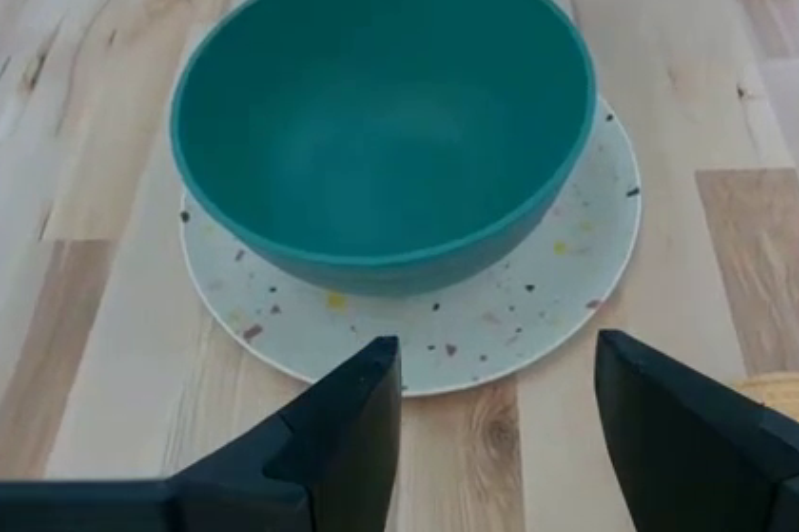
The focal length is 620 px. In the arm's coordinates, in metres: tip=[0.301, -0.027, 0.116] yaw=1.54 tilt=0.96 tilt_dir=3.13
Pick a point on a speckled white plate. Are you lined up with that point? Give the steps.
Speckled white plate: pixel (558, 295)
Where the gripper would land if lowered straight down: (480, 514)
Gap right in the image ≈ 0.034 m
Gap up in the image ≈ 0.080 m
Image right, in the arm's axes = (cos(yaw), sin(yaw)) = (cos(1.54), sin(1.54)) = (0.031, 1.000)
Image up, in the arm's axes = (-sin(yaw), cos(yaw)) = (-1.000, 0.031)
Move = gap right * image right + gap up * image up = 0.034 * (0.031, 1.000) + 0.080 * (-1.000, 0.031) = (-0.079, 0.036) m
Goal = tip + move = (0.301, -0.027) + (-0.079, 0.036) = (0.222, 0.009) m
Distance to move = sqrt((-0.079)^2 + 0.036^2) = 0.087 m
Lined up (within 0.02 m)? 0.087 >= 0.02, so no
